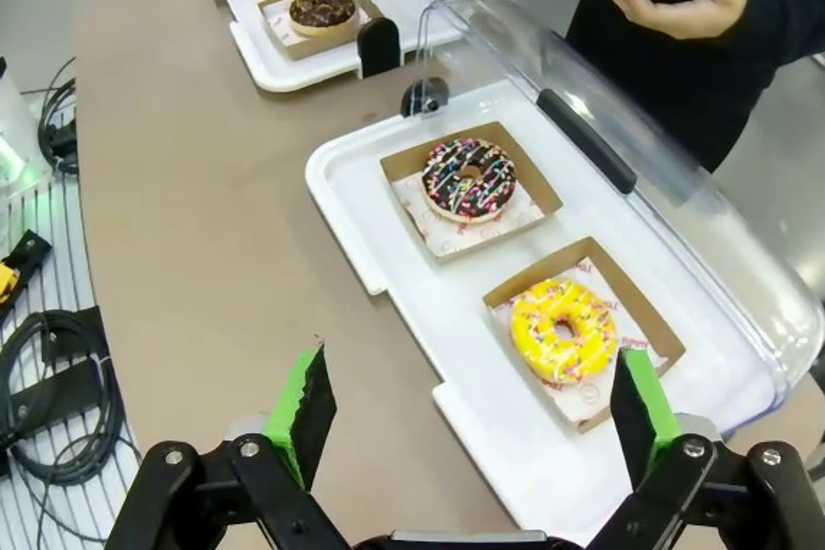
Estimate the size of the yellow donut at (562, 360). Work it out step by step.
Physical size ≈ 9.0 cm
Edges: (540, 283), (586, 376)
Size in pixels = sqrt((586 - 540)^2 + (376 - 283)^2) = 104 px
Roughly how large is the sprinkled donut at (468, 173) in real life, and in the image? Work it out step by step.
Physical size ≈ 9.1 cm
Edges: (422, 180), (516, 180)
Size in pixels = 516 - 422 = 94 px
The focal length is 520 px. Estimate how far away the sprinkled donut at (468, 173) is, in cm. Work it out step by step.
Depth = focal length * physical size / size in pixels = 520 * 9.1 / 94 = 50.3 cm
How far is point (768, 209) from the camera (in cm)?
179.4
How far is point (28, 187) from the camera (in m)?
0.643
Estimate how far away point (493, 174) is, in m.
0.511
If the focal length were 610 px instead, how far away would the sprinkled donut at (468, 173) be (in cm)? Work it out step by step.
Depth = focal length * physical size / size in pixels = 610 * 9.1 / 94 = 59.1 cm
